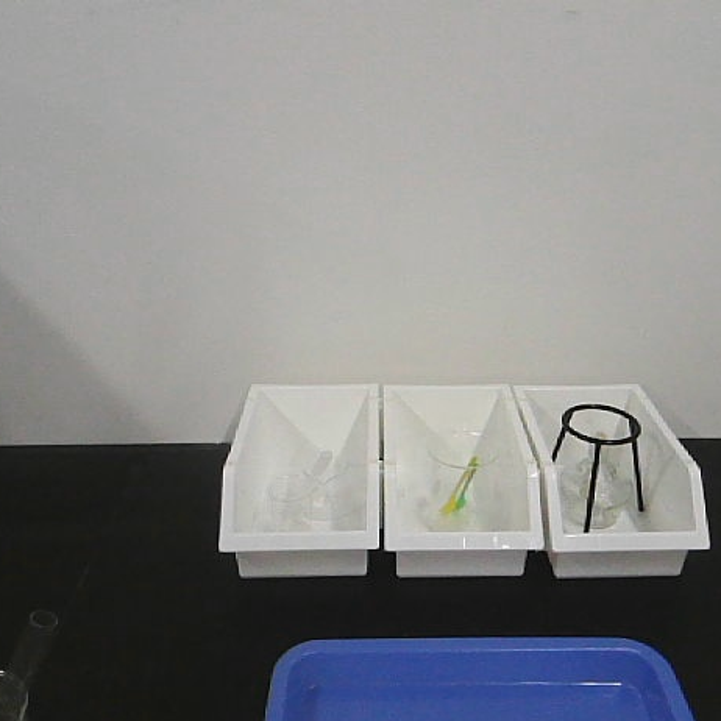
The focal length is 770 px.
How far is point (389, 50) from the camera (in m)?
0.831
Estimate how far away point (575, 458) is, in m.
0.948
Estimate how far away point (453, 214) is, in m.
0.904
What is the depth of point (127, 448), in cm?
101.3
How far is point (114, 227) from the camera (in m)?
0.905
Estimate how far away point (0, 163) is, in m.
0.867
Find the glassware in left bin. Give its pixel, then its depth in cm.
(308, 501), 88.0 cm
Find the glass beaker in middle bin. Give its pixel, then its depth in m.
(456, 467), 0.941 m
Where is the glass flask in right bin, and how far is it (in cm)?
(614, 511), 86.5 cm
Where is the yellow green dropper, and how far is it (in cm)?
(456, 503), 86.0 cm
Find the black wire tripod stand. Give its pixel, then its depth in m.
(567, 431), 0.927 m
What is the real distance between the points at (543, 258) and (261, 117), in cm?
36.5
